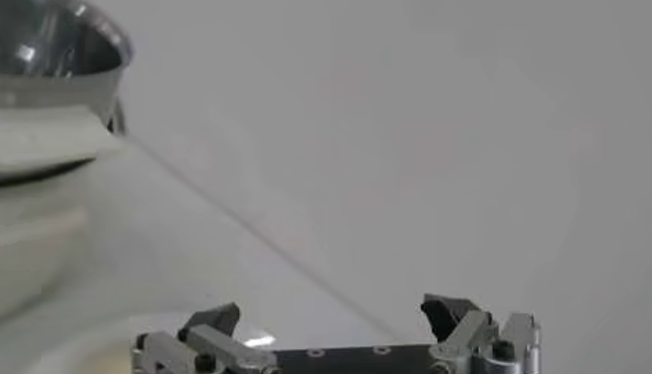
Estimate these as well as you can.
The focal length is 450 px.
**Now determine: the point at (0, 333) or the point at (15, 35), which is farther from the camera?**
the point at (15, 35)

**Work out which of the point at (150, 296) and the point at (204, 125) is closer to the camera.**
the point at (150, 296)

**The point at (220, 52) nearer to the lens than the point at (18, 226)? True or false?**
false

**At what distance from the camera does the point at (502, 83) appear? No need to be exact.**
about 0.52 m

**Tell me the distance between the point at (150, 296) and the point at (18, 226). No need to be exact.**
about 0.19 m

